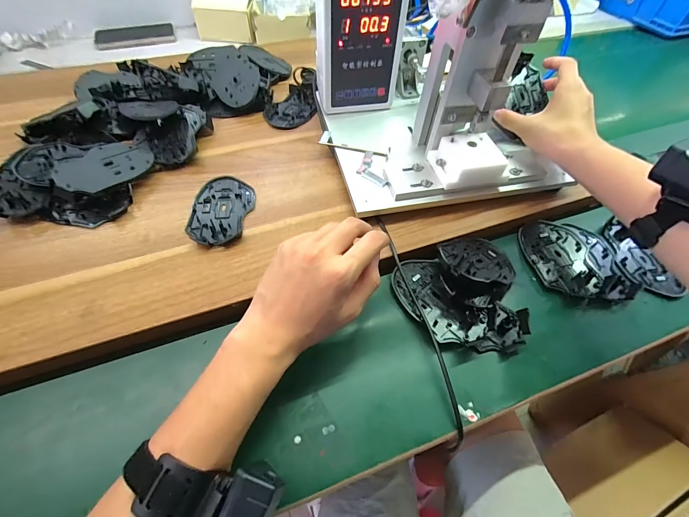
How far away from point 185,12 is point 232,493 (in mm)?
958

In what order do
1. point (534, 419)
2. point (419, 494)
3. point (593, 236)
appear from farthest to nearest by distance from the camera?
1. point (534, 419)
2. point (419, 494)
3. point (593, 236)

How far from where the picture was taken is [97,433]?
28.3cm

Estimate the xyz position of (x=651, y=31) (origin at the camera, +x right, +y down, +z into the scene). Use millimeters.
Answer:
(799, -592, 852)

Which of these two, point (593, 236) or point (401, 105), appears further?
point (401, 105)

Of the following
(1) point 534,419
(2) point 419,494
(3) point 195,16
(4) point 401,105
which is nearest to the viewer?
(4) point 401,105

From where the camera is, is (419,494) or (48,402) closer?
(48,402)

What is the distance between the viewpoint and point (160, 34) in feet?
2.46

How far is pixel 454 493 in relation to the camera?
0.44 metres

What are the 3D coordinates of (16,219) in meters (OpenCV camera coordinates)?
(-0.384, -0.046, 0.368)

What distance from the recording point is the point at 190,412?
23.4 centimetres

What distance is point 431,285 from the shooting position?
36.4cm

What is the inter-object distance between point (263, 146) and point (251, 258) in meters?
0.20

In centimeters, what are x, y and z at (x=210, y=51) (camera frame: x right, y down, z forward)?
(-24.1, -37.1, 57.0)

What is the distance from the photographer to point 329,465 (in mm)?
277

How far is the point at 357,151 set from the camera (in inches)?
17.02

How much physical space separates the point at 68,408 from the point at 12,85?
70.0 cm

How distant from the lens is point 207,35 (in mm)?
730

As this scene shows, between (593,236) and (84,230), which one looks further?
(593,236)

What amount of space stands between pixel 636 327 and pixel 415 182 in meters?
0.29

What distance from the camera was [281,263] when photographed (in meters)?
0.27

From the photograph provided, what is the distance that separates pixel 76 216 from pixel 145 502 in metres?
0.34

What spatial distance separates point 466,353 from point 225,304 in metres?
0.26
